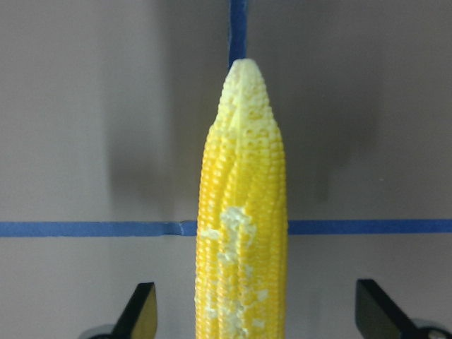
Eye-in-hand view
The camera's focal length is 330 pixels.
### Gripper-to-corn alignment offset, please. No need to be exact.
1 centimeter left / 4 centimeters up.

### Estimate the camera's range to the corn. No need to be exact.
15 centimeters.

